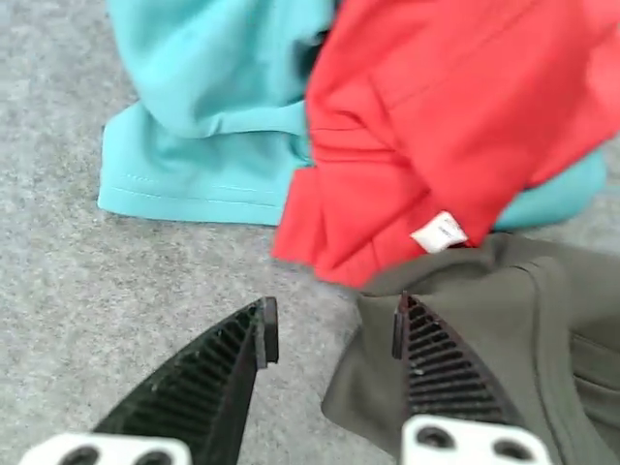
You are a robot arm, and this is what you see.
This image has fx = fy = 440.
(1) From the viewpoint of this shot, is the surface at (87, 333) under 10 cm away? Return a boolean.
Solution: False
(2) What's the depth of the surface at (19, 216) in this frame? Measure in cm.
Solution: 21.1 cm
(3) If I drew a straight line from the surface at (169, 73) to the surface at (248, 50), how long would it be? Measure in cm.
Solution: 3.1 cm
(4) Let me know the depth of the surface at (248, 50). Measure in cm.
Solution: 16.9 cm
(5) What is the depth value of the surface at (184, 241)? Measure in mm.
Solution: 214 mm
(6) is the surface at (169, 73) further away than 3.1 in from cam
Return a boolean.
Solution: True
